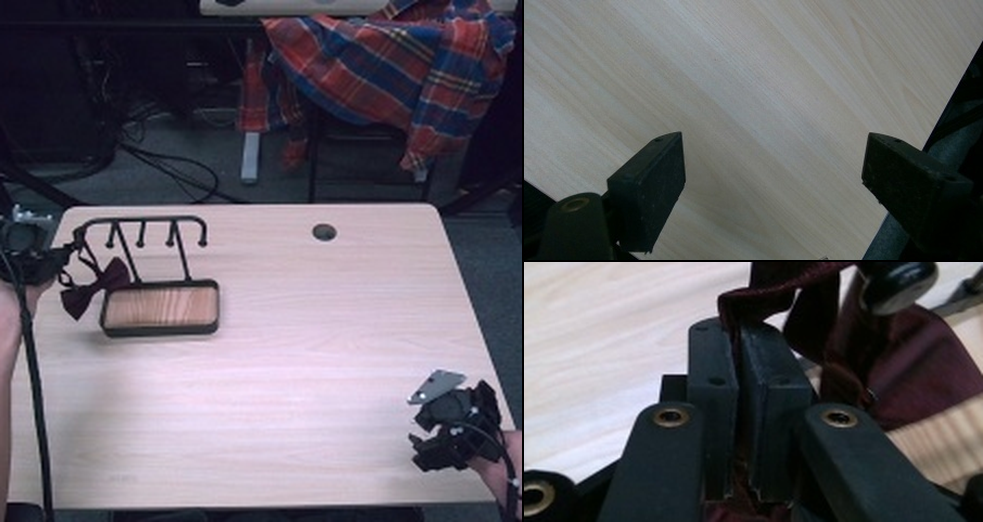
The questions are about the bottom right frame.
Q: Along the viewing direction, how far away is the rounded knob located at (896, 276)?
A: 6.4 centimeters
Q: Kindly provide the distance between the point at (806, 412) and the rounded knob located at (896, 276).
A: 2.9 centimeters
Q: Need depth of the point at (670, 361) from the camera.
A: 27.4 centimeters
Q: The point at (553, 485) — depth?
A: 6.2 centimeters
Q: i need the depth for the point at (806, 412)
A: 8.0 centimeters
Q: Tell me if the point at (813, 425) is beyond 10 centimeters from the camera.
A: Nope
